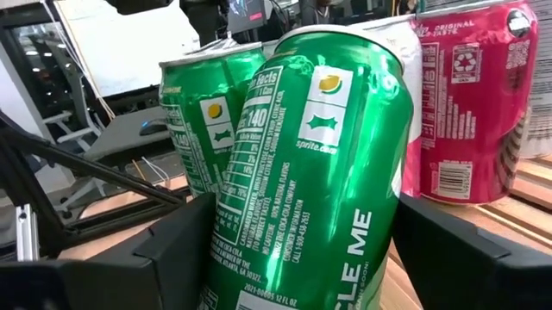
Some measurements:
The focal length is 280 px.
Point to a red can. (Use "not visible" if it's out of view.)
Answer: <470, 103>
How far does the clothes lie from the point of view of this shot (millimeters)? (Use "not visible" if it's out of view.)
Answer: not visible
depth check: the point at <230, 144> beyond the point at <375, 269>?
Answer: Yes.
